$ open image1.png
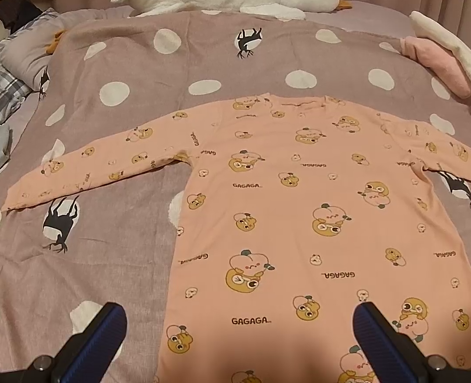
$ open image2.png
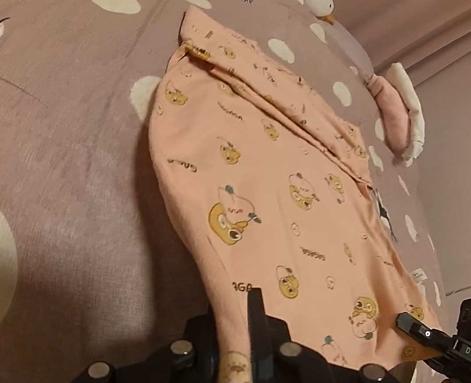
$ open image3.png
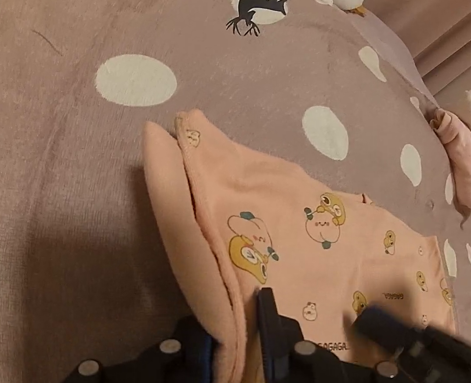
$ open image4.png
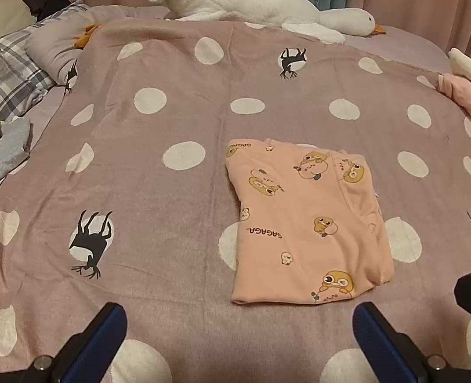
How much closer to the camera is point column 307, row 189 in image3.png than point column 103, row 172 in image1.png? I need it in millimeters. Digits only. 168
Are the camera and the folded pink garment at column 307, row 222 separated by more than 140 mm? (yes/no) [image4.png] Yes
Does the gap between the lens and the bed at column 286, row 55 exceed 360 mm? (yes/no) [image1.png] Yes
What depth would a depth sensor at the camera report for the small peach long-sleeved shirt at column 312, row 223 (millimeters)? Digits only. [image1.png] 287
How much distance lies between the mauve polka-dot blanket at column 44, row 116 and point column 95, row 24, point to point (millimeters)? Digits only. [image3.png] 109
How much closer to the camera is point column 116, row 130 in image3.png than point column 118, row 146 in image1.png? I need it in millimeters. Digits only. 250
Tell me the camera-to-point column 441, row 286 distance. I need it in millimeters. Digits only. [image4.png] 240
